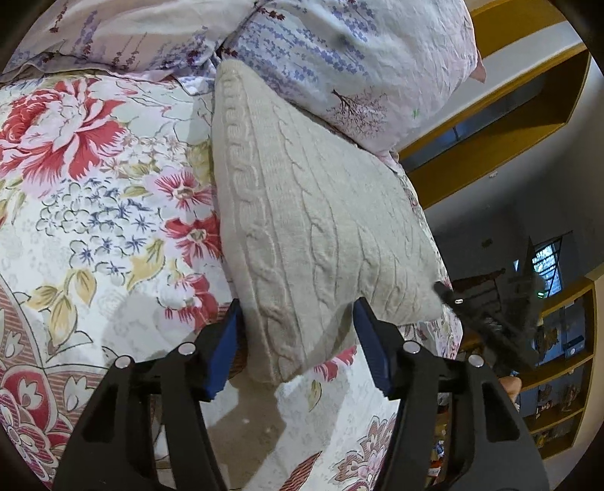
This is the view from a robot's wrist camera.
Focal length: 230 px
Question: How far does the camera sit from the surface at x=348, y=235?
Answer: 0.125 m.

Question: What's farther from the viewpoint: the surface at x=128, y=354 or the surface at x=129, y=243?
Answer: The surface at x=129, y=243.

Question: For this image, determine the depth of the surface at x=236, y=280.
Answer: 0.109 m.

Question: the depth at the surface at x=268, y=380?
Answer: 0.100 m.

